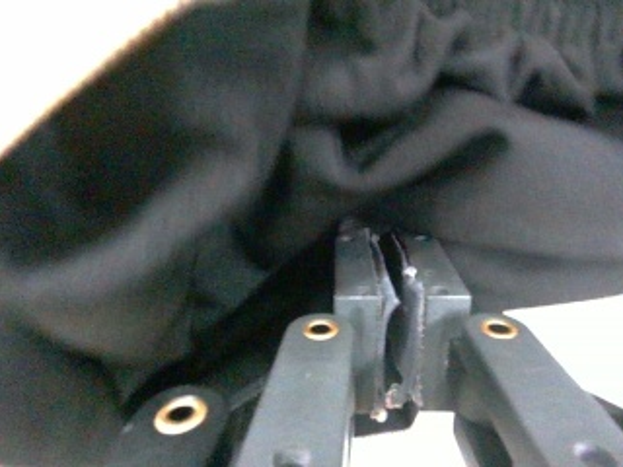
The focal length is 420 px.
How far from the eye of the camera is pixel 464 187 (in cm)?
8.9

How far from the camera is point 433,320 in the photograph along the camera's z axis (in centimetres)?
7.1

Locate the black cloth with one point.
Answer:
(520, 176)

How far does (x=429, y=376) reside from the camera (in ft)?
0.241

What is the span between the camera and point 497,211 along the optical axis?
0.294ft

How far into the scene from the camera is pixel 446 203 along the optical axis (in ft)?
0.298

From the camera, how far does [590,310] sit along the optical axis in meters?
0.138
